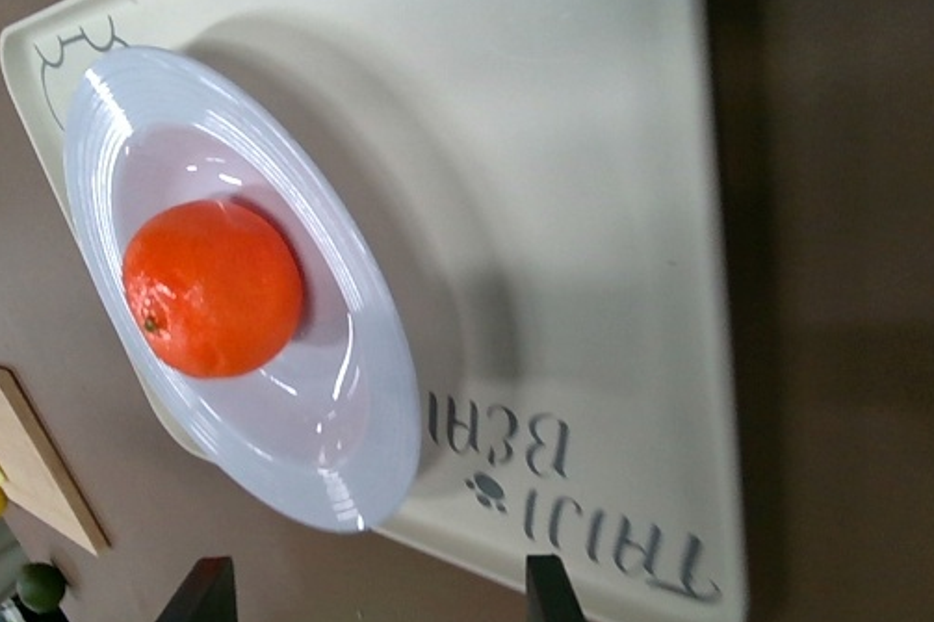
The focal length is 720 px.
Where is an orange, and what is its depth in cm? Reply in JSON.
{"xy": [210, 272], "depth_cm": 27.1}
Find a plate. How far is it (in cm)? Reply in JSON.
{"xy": [318, 429], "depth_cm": 33.2}
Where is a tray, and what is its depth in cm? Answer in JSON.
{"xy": [474, 43], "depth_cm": 20.6}
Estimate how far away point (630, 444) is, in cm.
23.9
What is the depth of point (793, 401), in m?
0.197
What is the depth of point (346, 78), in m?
0.245
